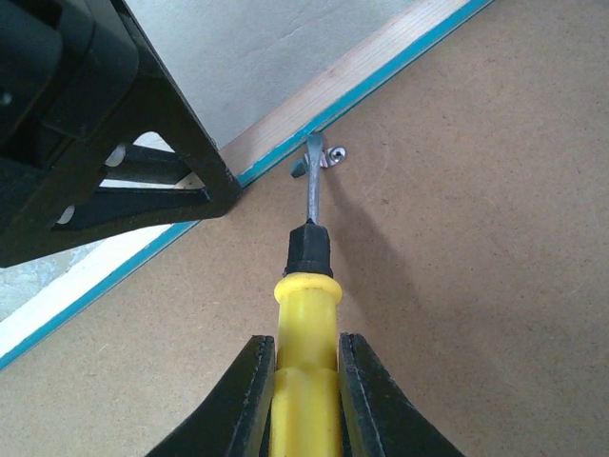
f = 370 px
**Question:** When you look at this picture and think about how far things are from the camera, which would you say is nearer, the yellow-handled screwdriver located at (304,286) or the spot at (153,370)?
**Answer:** That would be the yellow-handled screwdriver located at (304,286).

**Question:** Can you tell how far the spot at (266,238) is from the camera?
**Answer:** Close to 144 mm.

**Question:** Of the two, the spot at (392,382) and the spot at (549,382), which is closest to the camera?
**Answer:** The spot at (392,382), by the look of it.

